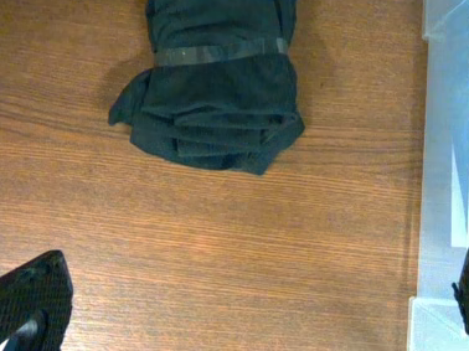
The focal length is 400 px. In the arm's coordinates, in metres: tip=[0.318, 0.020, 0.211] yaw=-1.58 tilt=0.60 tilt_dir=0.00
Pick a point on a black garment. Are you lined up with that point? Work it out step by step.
Black garment: pixel (206, 107)
Where the gripper would land if it went straight down: (269, 213)
Error right in the picture ~ -0.046 m
Error up in the picture ~ 0.076 m
Picture right, in the arm's axes = (cos(yaw), sin(yaw)) = (cos(-1.58), sin(-1.58)) = (-0.009, -1.000)
Picture up, in the arm's axes = (-sin(yaw), cos(yaw)) = (1.000, -0.009)
Move = error right * picture right + error up * picture up = -0.046 * (-0.009, -1.000) + 0.076 * (1.000, -0.009) = (0.076, 0.045) m
New position = tip + move = (0.318, 0.020) + (0.076, 0.045) = (0.394, 0.065) m
Distance to move = sqrt(0.076**2 + 0.045**2) = 0.088 m
Lined up (within 0.02 m)? 0.088 >= 0.02, so no
